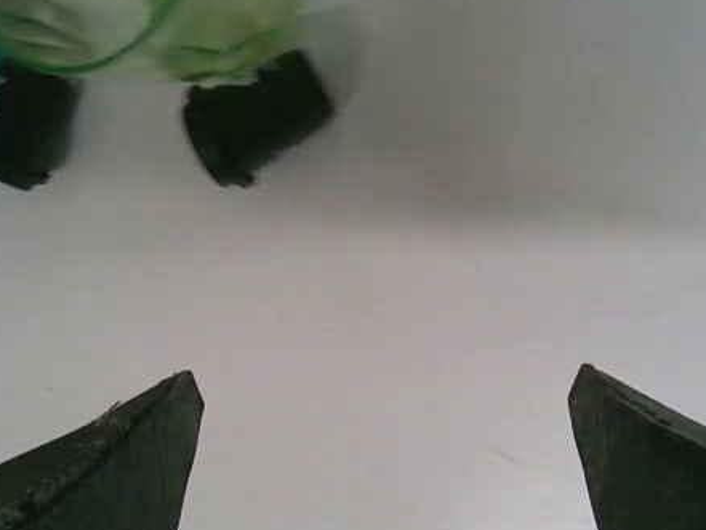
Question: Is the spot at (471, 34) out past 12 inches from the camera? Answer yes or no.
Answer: no

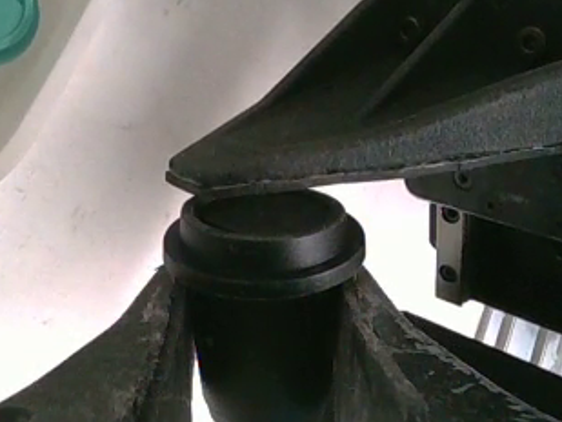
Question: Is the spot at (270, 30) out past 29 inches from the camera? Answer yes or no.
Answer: no

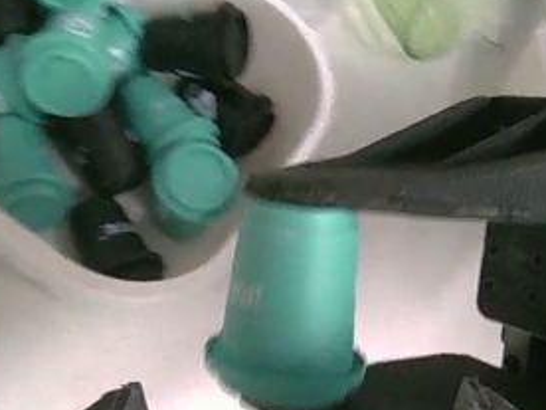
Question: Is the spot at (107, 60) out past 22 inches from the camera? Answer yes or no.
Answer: no

